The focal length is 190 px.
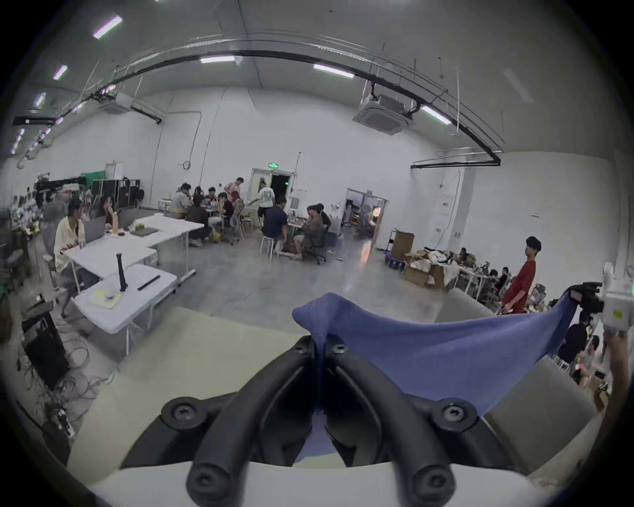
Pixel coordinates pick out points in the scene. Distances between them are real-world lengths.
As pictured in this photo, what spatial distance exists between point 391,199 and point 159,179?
9302 mm

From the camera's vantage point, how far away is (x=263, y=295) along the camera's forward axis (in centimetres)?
243.4

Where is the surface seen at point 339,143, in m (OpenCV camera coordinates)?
(0.802, -3.980, 5.970)

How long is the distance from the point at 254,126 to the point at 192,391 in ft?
23.76

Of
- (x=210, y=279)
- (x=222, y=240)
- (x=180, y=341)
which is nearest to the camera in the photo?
(x=180, y=341)

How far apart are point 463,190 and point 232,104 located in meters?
9.41

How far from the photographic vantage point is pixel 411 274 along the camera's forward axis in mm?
4412

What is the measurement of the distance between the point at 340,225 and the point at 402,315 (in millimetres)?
4722

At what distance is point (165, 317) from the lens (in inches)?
35.89

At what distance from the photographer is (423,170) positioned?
6.57m

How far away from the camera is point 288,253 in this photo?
13.799ft

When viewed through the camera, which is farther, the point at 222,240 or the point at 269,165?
the point at 269,165

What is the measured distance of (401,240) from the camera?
204.63 inches

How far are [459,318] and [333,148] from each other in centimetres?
654.7

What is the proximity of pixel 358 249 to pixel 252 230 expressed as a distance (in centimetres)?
375.4

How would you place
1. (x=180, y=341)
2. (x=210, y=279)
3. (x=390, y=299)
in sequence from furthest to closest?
(x=390, y=299), (x=210, y=279), (x=180, y=341)

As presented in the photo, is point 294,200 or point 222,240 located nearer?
point 222,240

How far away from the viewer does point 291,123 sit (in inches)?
218.55

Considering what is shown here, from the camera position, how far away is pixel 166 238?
1.49 metres

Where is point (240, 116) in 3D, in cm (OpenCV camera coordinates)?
(-274.3, -492.5, 520.8)

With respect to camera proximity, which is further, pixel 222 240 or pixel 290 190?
pixel 290 190

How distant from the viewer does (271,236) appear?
3562 millimetres

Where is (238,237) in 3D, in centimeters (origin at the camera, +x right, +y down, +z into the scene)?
(-207.1, -44.8, 469.7)
